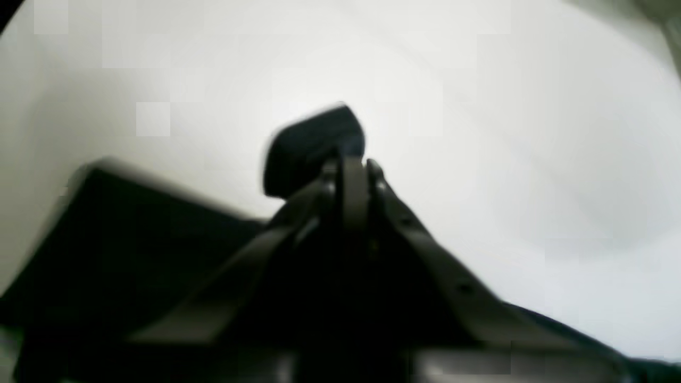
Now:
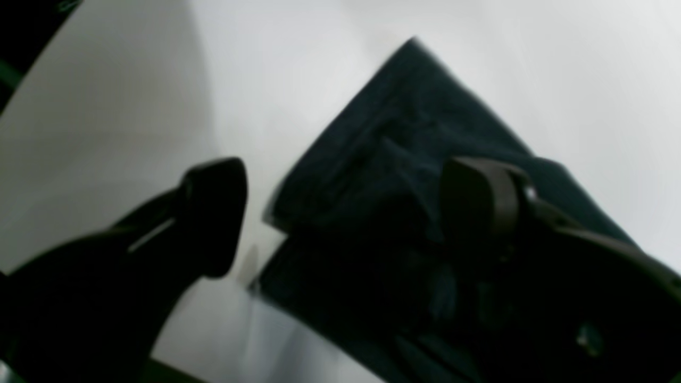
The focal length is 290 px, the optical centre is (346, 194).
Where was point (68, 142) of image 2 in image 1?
out of view
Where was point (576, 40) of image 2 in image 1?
[285, 113]
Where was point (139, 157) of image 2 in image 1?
out of view
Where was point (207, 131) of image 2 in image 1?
out of view
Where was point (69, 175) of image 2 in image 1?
out of view
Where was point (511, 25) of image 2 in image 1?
[217, 121]
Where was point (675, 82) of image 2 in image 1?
[396, 114]
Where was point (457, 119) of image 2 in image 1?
[167, 211]
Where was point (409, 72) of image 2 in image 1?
[113, 188]
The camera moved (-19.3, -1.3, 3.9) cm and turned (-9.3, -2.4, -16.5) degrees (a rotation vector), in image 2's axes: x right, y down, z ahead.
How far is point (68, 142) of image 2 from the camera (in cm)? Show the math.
In image 1: out of view, so can't triangulate
Depth by eye ≈ 13.7 cm
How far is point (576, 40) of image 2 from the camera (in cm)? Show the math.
In image 1: (285, 113)
Lens distortion: small
Without the rotation = (285, 113) rotated by (9.3, 2.4, 16.5) degrees = (328, 47)
Disparity in x = 328 − 576 = -248 px
Pixels from centre = 328 − 346 = -18 px
Depth = (focal length × move right − pixels from centre × move ahead) / disparity = (290 × (-19.3) − (-18) × 3.9) / (-248) = (-5597 − (-70.2)) / (-248) = -5526.8 / (-248) = 22.3 cm
